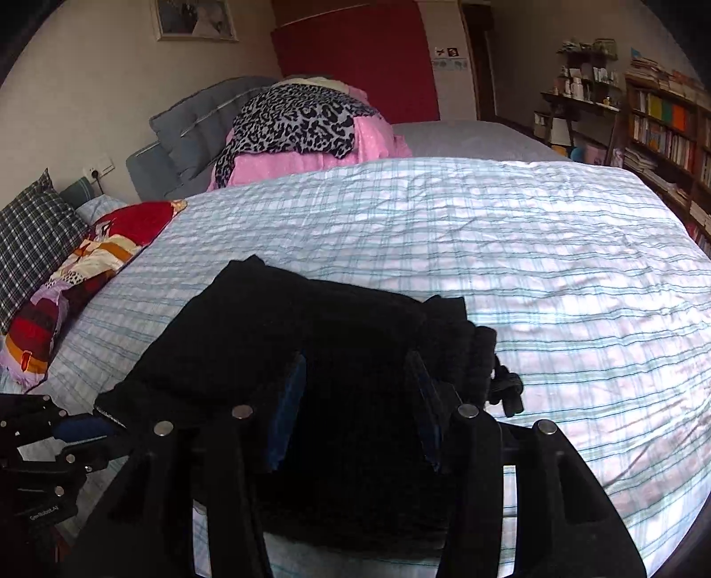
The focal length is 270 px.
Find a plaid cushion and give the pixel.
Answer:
[31, 240]

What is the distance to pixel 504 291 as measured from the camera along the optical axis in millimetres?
253

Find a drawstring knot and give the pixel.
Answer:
(507, 391)

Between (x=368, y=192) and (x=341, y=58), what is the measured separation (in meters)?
3.14

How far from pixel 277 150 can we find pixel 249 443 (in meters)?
1.02

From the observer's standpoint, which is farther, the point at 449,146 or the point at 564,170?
the point at 449,146

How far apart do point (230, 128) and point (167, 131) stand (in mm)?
557

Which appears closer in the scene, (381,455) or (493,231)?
(381,455)

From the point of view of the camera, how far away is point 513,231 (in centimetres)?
33.1

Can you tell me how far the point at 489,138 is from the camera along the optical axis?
4.666 feet

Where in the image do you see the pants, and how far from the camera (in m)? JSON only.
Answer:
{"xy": [276, 337], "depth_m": 0.197}

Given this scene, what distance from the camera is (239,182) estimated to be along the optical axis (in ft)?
3.10

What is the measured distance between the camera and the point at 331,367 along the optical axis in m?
0.17

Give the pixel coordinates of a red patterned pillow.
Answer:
(89, 258)

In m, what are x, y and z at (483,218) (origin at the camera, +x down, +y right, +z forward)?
(-0.111, 0.199, 0.371)

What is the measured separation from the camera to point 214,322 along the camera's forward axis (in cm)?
21.6

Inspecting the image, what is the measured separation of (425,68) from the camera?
228.1 cm

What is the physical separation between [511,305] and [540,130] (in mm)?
3615

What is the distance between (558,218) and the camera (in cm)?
33.2

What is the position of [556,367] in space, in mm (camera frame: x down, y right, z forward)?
(63, 171, 175)

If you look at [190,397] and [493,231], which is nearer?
[190,397]
